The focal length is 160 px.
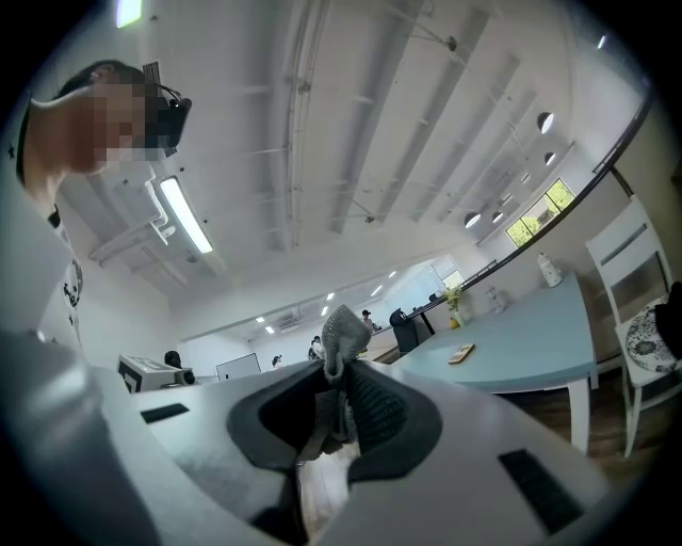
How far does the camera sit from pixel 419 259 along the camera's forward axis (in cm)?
426.0

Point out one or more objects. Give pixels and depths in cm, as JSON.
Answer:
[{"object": "grey cloth", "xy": [342, 342], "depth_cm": 9.9}]

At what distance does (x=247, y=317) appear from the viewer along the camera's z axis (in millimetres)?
2725

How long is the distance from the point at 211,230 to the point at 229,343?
369.5cm

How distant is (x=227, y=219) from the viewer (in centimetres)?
227.7

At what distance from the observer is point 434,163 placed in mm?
3197

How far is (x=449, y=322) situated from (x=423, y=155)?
3715mm

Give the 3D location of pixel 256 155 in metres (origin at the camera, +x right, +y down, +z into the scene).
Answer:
(-1.146, -1.675, 1.725)

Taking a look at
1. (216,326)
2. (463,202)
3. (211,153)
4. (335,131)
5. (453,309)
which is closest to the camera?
(453,309)

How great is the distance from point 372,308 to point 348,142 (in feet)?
14.720

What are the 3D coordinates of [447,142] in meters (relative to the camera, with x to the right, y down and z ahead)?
(2.500, -3.191, 2.689)

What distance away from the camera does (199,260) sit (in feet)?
8.212

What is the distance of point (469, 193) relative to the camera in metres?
4.039

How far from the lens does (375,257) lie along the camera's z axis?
3869 mm

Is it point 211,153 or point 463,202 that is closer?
point 211,153

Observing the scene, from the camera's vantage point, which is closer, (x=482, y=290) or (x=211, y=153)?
(x=482, y=290)

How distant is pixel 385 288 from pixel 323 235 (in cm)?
287.2

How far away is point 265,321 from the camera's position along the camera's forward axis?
4822 mm
